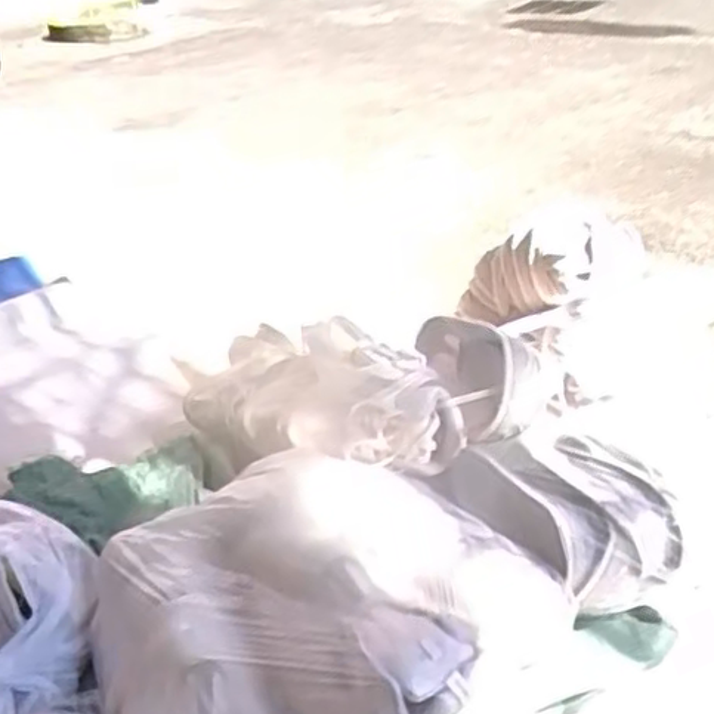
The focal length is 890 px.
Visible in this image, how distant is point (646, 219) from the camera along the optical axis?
7.798ft

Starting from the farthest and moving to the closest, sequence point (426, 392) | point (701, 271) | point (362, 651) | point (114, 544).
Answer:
point (701, 271) > point (426, 392) > point (114, 544) > point (362, 651)

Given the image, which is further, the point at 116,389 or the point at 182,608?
the point at 116,389

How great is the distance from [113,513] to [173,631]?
0.478 meters

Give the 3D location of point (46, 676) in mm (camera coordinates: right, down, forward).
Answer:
(-315, 324, 884)

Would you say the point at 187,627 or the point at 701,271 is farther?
the point at 701,271

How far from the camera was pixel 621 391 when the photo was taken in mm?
1162

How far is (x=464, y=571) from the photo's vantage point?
3.072ft

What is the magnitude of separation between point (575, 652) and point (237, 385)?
62.1 centimetres

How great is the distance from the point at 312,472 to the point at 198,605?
0.678ft

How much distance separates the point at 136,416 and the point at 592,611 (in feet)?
2.774

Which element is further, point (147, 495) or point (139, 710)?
point (147, 495)

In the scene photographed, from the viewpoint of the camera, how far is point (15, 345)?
6.087 feet

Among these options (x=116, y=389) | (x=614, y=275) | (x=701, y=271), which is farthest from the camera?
(x=701, y=271)

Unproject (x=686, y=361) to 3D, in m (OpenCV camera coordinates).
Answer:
(0.441, 0.006, 1.193)

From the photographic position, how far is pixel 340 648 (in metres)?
0.795

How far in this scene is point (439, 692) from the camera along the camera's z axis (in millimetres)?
778

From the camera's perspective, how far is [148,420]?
4.905ft

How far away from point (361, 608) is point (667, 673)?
38.6 cm

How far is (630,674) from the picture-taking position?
97.3cm

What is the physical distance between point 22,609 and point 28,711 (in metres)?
0.113

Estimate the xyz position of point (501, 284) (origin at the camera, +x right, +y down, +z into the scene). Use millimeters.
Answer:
(218, -109, 1341)

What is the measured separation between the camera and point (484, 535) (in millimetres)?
973
